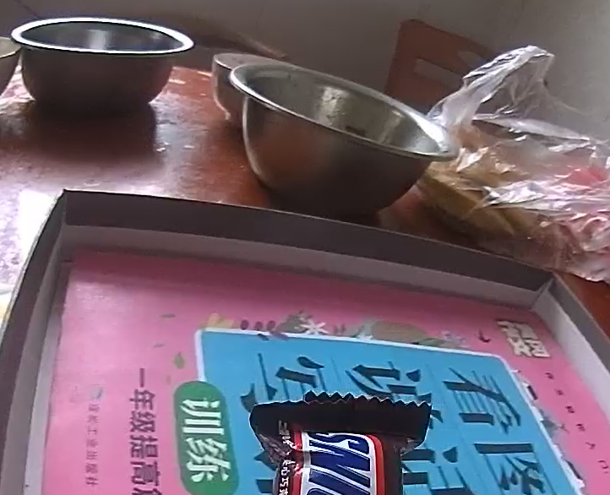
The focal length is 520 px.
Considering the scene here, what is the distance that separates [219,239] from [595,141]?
13.41 inches

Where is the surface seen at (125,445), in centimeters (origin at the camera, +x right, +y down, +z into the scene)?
(-6.1, 6.2, 15.7)

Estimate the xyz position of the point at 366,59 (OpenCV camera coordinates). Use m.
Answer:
(0.154, -0.520, 1.353)

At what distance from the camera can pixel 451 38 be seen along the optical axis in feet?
3.806

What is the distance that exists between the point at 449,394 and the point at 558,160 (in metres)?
0.238

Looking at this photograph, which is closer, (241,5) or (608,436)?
(608,436)

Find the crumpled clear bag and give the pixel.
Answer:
(561, 179)

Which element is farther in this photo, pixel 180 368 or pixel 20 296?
pixel 180 368

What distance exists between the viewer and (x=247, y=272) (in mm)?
261

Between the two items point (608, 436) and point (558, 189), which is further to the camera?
point (558, 189)

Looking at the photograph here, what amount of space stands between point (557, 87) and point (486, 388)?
1.203 m

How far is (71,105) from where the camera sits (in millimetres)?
404

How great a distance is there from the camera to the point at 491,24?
4.485ft

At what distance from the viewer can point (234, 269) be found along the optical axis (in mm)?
259

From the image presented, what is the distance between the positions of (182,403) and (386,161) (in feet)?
0.693

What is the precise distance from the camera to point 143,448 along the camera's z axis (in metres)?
0.157

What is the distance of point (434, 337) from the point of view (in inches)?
10.49

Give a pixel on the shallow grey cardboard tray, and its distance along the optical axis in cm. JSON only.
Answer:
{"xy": [28, 289], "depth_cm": 17.5}

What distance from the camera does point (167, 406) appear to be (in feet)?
0.577
